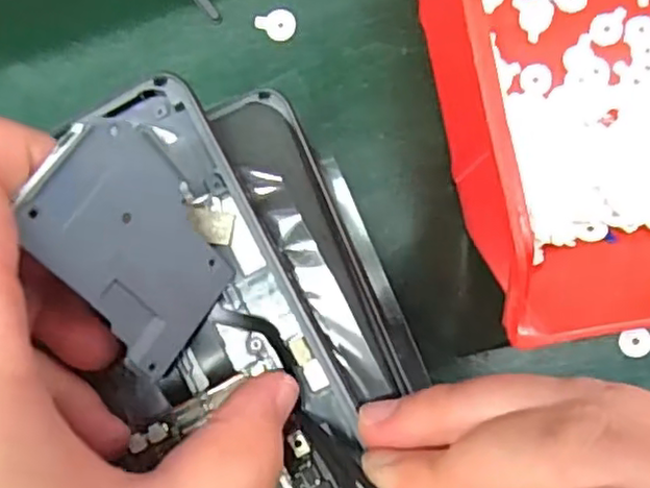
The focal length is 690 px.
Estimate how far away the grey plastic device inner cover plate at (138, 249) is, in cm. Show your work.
Opposite edges: (50, 153), (204, 322)
True size ≈ 4.7 cm
Size in the image = √((204 − 50)² + (322 − 153)²) = 229 px
Depth = focal length × true size / size in the image = 690 × 4.7 / 229 = 14.2 cm
